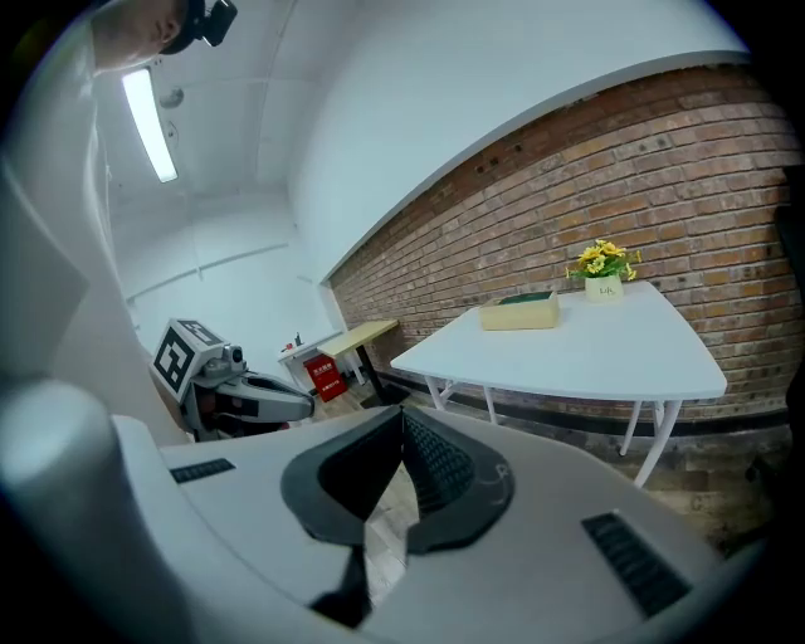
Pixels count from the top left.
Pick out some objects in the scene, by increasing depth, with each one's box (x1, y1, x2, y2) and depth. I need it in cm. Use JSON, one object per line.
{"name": "small wooden table", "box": [318, 319, 409, 409], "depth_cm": 154.1}
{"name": "red box", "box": [304, 355, 347, 402], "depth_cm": 216.9}

